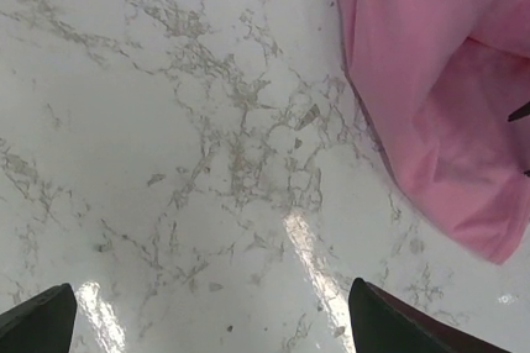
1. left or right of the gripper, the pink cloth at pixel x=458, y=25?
Right, judging by the image.
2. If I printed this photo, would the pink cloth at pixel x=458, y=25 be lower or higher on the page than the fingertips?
In the photo, the pink cloth at pixel x=458, y=25 appears higher than the fingertips.
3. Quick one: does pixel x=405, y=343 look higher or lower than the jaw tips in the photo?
In the photo, pixel x=405, y=343 appears lower than the jaw tips.
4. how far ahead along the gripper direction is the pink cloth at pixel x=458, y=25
Something like 10 inches.
